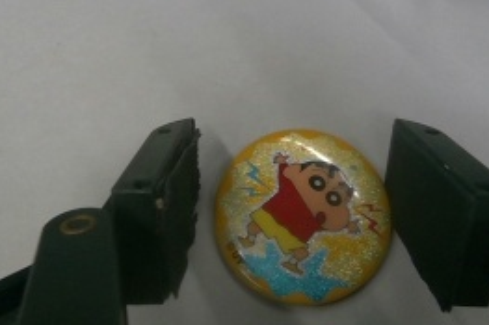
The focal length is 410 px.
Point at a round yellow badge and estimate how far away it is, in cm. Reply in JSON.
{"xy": [303, 229], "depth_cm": 9.8}
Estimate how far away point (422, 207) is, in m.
0.079
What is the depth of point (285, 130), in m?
0.111
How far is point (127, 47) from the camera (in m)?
0.128
